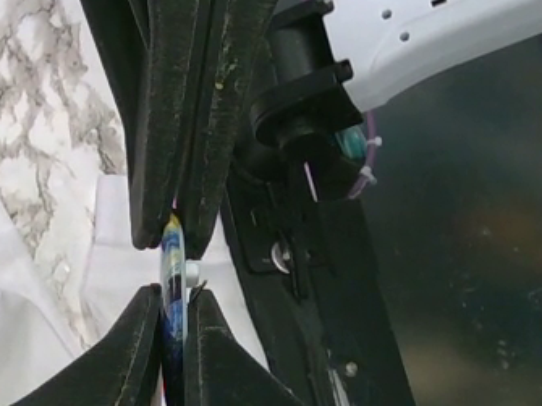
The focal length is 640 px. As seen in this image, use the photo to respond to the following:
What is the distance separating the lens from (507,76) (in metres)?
0.68

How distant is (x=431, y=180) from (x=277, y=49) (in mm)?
236

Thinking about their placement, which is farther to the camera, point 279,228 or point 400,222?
point 400,222

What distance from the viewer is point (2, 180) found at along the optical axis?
44.2 cm

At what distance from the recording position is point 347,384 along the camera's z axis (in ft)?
1.56

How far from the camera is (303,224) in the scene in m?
0.51

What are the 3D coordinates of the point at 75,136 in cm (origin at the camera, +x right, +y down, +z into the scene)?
(-15.1, -5.1, 47.7)

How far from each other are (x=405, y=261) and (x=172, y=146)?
450 millimetres

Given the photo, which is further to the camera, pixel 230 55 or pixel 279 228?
pixel 279 228

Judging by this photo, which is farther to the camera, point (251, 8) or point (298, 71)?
point (298, 71)

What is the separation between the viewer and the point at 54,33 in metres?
0.51

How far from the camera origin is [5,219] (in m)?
0.42

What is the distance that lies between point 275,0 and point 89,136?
0.40m

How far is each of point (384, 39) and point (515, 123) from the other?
319 mm

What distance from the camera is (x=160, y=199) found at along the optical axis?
0.12 meters

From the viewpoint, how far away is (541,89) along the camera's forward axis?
68.9 centimetres

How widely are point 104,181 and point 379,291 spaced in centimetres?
23.5

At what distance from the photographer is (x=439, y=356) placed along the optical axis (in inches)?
20.33

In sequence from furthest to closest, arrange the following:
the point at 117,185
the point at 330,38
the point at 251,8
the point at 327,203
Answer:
the point at 327,203, the point at 117,185, the point at 330,38, the point at 251,8

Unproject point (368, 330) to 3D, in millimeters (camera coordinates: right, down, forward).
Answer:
(75, 100, 501)

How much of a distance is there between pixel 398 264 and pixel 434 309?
0.152ft

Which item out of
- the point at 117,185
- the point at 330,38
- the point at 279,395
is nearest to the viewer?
the point at 279,395

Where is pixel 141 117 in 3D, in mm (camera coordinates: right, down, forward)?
(-25, -17, 122)
